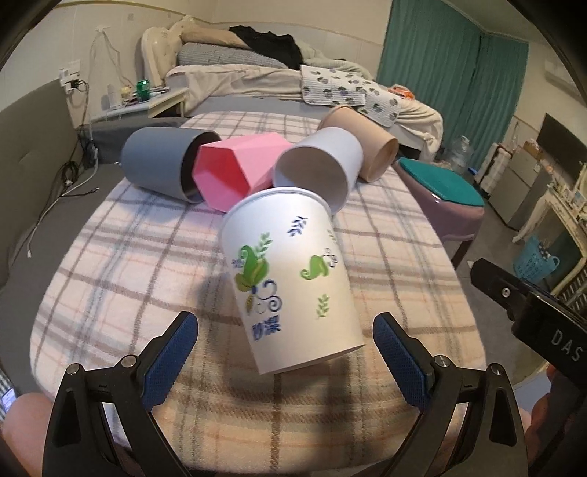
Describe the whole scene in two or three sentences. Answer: Several cups lie on a table covered with a plaid cloth, with a white patterned one nearest the camera and grey, pink, pale and tan ones behind it. Black gripper jaws reach in from the bottom of the view. In the background are a bed with rumpled bedding, green curtains and a stool with a green top.
what is distance between the plaid blanket at (128, 264) and the white paper cup at (289, 279)
Answer in cm. Just the number. Answer: 13.7
For this image, is the camera closer to the white paper cup at (289, 279) or not, when compared with the spot at (431, 186)? Answer: yep
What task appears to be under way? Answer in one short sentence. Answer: A gripper seems to be about to pick up a cup from the table.
What distance separates the plaid blanket at (128, 264) from the camera in cm? Just the number. Answer: 14.7
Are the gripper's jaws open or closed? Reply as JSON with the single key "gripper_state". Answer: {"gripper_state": "open"}
